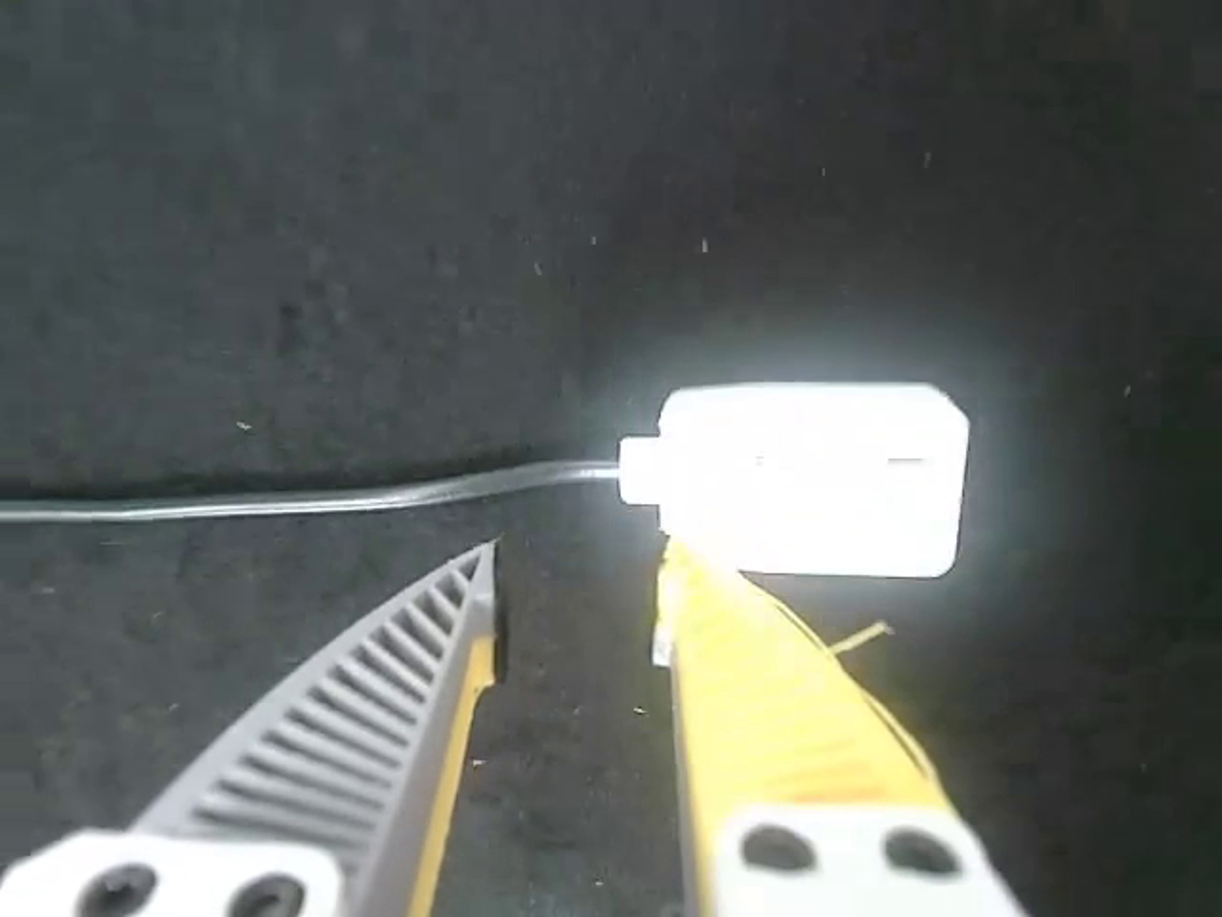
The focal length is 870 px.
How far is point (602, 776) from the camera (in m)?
0.18
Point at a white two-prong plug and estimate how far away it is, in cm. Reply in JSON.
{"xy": [812, 478], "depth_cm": 14.5}
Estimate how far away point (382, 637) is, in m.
0.11
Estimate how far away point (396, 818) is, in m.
0.08
